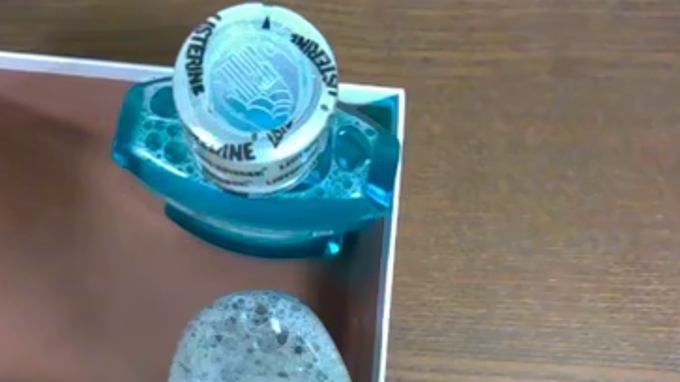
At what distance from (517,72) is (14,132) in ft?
0.81

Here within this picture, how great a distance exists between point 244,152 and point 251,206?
42 mm

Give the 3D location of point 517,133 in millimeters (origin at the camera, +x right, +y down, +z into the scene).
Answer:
(83, -26, 309)

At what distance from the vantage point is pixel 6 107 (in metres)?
0.25

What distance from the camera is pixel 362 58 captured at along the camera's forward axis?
307 millimetres

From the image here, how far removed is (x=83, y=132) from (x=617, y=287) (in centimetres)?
25.8

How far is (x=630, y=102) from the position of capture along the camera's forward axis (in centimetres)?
31.9

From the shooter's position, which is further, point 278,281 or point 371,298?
point 278,281

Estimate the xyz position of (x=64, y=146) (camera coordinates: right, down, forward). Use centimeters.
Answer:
(-13.2, -2.2, 27.7)

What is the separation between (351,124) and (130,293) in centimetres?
16.5

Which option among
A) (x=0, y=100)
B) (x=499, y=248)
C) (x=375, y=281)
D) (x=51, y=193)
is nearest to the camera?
(x=375, y=281)

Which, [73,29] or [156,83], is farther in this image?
[73,29]

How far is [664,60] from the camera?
0.33m

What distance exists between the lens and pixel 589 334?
29.5 centimetres

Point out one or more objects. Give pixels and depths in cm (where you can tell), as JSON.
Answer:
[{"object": "clear bottle", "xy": [265, 366]}, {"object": "teal mouthwash bottle", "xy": [261, 143], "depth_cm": 10.9}]

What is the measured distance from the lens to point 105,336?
0.27m

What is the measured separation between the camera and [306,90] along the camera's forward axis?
0.367 feet

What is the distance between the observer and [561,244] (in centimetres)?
30.2
